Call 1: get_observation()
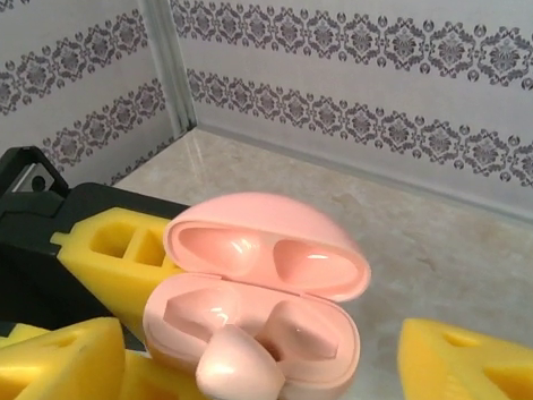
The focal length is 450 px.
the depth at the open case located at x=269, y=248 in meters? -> 0.100 m
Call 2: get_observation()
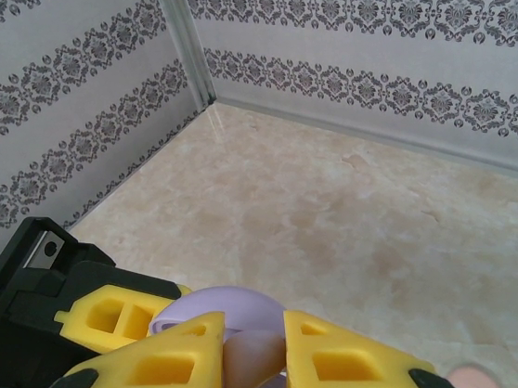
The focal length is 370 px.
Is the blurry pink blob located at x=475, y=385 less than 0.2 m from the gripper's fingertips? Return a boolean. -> False
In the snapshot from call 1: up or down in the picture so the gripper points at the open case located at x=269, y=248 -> Up
